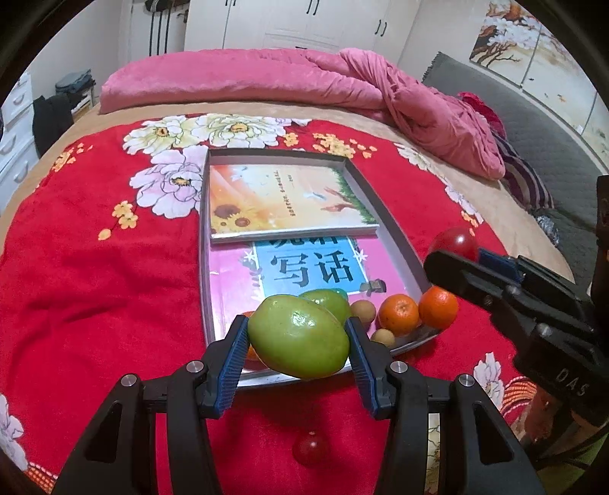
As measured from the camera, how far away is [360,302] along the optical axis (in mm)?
205

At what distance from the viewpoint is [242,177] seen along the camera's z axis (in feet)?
0.97

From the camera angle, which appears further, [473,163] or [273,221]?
[473,163]

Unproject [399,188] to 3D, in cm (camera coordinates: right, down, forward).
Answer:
(17.5, -12.8, 37.7)

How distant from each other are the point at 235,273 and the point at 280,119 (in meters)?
0.39

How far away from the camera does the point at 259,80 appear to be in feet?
1.66

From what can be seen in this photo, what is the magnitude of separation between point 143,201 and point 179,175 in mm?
70

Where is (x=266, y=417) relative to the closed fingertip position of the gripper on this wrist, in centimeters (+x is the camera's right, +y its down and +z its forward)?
(-2.5, 8.4, 1.8)

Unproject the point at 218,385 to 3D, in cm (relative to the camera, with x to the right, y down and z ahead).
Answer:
(-2.8, 4.3, 6.9)

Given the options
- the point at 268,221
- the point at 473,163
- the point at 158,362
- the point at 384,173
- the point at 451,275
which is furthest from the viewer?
the point at 473,163

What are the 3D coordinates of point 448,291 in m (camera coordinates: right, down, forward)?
(0.074, 0.015, 0.100)

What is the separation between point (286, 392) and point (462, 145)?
81.0 cm

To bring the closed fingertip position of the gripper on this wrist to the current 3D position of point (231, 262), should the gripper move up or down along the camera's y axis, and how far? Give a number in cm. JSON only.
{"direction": "up", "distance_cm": 3.3}

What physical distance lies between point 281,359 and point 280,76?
72.6 cm

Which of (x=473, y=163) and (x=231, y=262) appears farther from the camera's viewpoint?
(x=473, y=163)

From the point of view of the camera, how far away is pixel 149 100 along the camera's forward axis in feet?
1.42

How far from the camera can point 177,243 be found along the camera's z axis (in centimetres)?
21.7

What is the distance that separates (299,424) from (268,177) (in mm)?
291

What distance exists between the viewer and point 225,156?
301 millimetres

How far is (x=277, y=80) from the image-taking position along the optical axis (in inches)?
20.63

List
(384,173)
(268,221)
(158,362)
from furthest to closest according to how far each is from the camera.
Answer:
(384,173) > (268,221) > (158,362)

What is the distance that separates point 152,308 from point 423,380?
20.9 centimetres

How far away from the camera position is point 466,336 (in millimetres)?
228

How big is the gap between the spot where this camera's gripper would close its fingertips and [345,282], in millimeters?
120

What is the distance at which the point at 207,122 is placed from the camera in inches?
14.65

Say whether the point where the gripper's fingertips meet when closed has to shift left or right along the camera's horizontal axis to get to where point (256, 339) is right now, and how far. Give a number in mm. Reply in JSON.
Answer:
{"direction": "left", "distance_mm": 19}

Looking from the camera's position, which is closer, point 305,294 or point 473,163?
point 305,294
